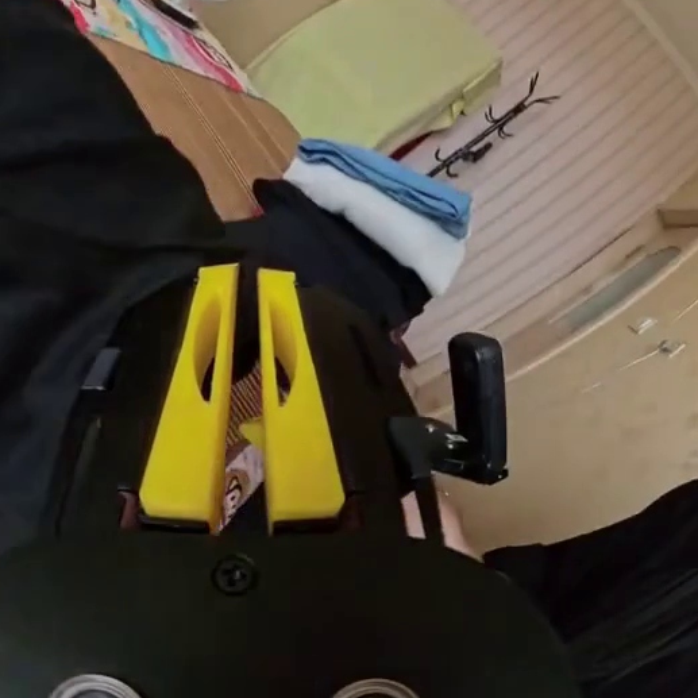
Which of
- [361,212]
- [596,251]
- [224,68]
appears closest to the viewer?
[361,212]

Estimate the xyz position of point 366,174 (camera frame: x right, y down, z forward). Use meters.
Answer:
(0.044, -0.328, 0.685)

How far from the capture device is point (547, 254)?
107.36 inches

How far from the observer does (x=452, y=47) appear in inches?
79.47

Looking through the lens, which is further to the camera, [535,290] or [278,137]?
[535,290]

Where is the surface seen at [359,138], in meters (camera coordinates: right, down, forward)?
(0.119, -1.322, 2.209)

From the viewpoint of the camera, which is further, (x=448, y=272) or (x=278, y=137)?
(x=278, y=137)

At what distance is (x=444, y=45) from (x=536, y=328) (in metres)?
2.075

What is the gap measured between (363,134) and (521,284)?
1640 millimetres

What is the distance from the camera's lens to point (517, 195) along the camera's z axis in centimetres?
260.7

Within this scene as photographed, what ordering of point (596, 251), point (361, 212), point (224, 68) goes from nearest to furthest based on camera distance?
1. point (361, 212)
2. point (224, 68)
3. point (596, 251)

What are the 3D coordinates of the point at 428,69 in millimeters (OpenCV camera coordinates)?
(622, -1760, 2069)

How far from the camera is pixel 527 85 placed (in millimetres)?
2273

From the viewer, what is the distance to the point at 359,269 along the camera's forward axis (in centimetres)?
75.5

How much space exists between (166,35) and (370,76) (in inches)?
62.23

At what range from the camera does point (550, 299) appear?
9.232 ft

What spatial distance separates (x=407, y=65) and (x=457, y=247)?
2.077 m

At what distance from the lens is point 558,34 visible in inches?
81.19

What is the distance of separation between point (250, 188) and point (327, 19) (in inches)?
84.92

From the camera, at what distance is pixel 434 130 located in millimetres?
2446

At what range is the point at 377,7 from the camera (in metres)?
1.945

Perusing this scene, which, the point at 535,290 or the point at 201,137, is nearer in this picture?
the point at 201,137

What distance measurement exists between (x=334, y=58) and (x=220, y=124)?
1.773 m
